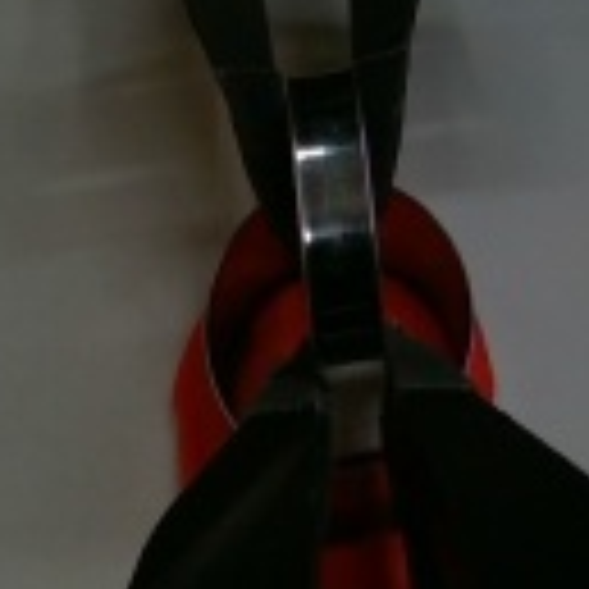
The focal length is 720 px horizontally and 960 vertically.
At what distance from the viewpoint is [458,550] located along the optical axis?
0.272ft

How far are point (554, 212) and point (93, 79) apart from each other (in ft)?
0.436

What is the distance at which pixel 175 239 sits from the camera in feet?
0.622

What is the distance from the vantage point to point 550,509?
89 mm

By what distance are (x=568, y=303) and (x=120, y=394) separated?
11.1 centimetres

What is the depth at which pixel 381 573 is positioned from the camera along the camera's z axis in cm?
14.5

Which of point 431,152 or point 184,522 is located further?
point 431,152

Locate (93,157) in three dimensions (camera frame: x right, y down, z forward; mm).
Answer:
(-56, -28, 202)

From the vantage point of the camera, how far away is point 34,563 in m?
0.159

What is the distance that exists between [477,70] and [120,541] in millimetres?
136

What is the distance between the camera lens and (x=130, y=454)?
0.168 metres

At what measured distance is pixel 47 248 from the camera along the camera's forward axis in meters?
0.191

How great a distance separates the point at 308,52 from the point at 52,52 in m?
0.076

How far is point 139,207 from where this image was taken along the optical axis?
0.194 m

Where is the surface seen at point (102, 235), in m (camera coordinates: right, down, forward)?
(-0.051, -0.012, 0.192)

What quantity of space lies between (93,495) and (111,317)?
0.035m

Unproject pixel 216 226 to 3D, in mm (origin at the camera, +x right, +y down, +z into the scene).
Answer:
(-20, -13, 191)

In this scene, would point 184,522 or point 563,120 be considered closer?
point 184,522

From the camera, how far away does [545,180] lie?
18.9 centimetres
